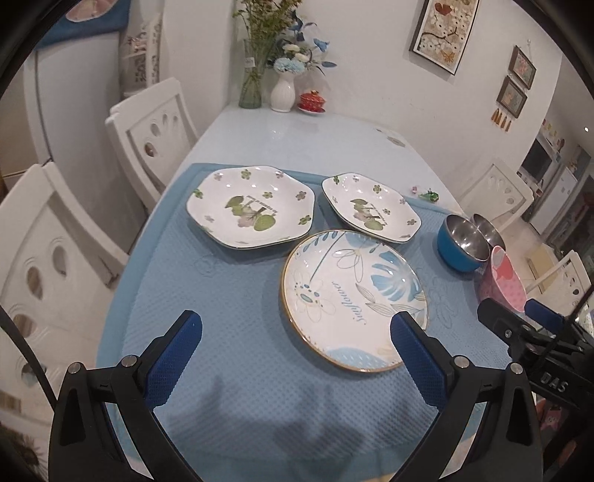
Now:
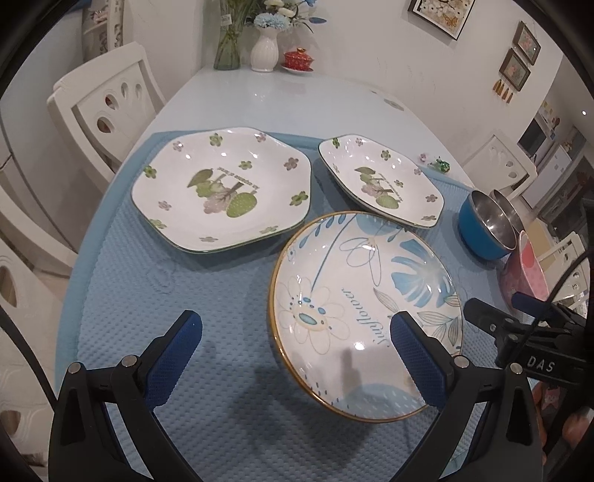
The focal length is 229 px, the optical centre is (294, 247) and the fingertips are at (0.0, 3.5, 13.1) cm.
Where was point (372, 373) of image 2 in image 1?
[352, 339]
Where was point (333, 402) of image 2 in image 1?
[322, 350]
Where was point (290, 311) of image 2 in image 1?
[294, 291]
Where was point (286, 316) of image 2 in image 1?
[292, 294]
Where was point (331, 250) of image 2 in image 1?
[326, 256]
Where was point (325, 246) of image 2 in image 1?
[322, 253]
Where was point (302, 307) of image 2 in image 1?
[303, 290]
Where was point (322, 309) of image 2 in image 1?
[317, 293]
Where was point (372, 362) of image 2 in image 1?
[352, 332]
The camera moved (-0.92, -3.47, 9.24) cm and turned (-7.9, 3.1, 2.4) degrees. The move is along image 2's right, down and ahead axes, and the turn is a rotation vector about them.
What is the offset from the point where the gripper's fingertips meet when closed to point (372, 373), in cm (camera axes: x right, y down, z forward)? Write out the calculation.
Same point in image 1: (352, 339)
Lens distortion: too large to triangulate
Depth by eye ≈ 15.9 cm
Right of the camera ≈ 6.4 cm
Down from the camera ≈ 10.4 cm
From the fingertips = (right, down, depth) - fingertips = (6.4, 10.4, 15.9) - (0.0, 3.5, 13.1) = (6.4, 6.9, 2.8) cm
Between the fingers? no
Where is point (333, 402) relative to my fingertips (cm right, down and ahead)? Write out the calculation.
Same point in image 1: (322, 350)
Lens distortion: too large to triangulate
Depth by eye ≈ 12.7 cm
Right of the camera ≈ 2.6 cm
Down from the camera ≈ 10.5 cm
From the fingertips = (right, down, depth) - fingertips = (2.6, 10.5, 12.7) - (0.0, 3.5, 13.1) = (2.6, 7.0, -0.4) cm
Between the fingers? no
